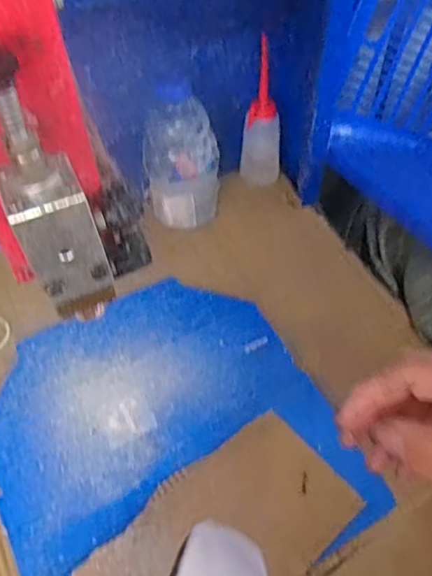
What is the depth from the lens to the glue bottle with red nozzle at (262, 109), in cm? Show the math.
Edges: (262, 33), (262, 186)
True size across the line of sight ≈ 19.1 cm
Size in the image = 186 − 33 = 153 px
Focal length ≈ 550 px
Distance = focal length × true size / size in the image = 550 × 19.1 / 153 = 68.7 cm
